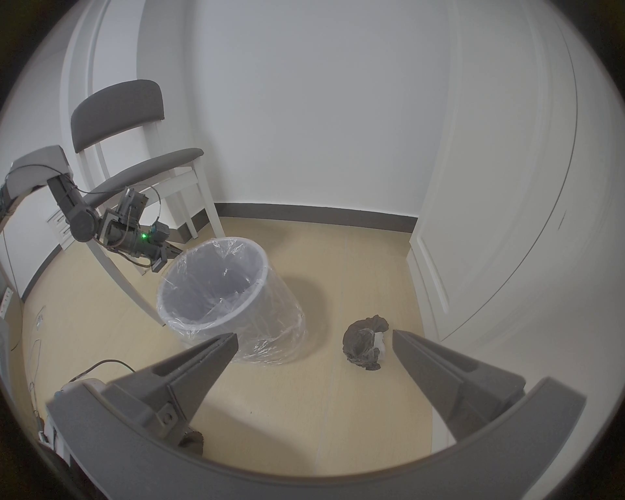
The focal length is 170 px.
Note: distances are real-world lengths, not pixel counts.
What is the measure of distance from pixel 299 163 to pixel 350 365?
0.761m

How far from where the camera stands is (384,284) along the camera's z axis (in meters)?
0.562

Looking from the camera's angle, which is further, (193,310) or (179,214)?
(179,214)

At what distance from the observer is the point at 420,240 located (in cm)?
50.6

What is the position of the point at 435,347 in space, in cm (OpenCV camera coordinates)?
(5.8, 4.5, 6.1)

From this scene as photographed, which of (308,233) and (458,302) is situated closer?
(458,302)

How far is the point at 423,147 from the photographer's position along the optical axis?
532 millimetres

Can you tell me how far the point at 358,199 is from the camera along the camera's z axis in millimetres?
747

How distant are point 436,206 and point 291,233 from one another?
604 millimetres

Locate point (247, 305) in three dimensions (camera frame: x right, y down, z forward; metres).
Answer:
(-0.096, 0.082, 0.235)

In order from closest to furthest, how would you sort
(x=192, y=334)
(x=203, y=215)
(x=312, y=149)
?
(x=192, y=334) < (x=312, y=149) < (x=203, y=215)

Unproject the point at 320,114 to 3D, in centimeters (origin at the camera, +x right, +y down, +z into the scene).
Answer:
(3.2, -52.8, 54.5)

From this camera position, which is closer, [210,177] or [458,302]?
[458,302]

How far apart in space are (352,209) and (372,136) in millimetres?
337

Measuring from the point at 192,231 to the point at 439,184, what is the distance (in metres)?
1.068

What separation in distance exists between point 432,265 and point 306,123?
0.677 m

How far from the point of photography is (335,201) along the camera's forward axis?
78.1cm

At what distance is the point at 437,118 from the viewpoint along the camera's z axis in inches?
17.38

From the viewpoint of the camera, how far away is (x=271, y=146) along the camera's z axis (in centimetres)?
66.2

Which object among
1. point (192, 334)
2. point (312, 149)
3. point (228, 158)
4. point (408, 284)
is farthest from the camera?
point (228, 158)

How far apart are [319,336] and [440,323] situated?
31.2cm

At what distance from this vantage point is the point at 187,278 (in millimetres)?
319

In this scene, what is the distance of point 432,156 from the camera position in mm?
542
